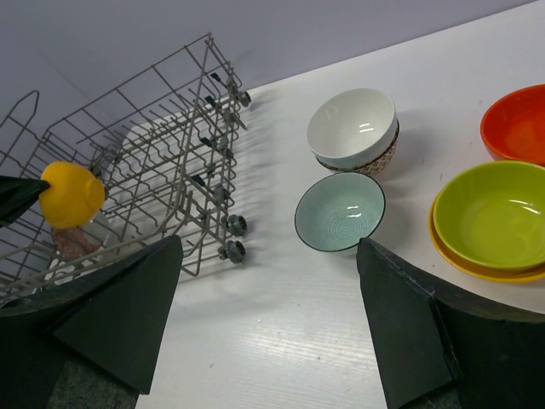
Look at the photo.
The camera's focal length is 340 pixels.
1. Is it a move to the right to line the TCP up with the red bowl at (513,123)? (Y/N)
Y
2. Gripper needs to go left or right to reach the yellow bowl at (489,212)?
Right
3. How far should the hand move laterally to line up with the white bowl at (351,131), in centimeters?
Right 10.2cm
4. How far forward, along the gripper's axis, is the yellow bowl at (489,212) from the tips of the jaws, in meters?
0.134m
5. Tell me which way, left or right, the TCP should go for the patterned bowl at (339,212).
Right
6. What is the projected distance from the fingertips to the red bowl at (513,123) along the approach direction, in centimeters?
23.0cm
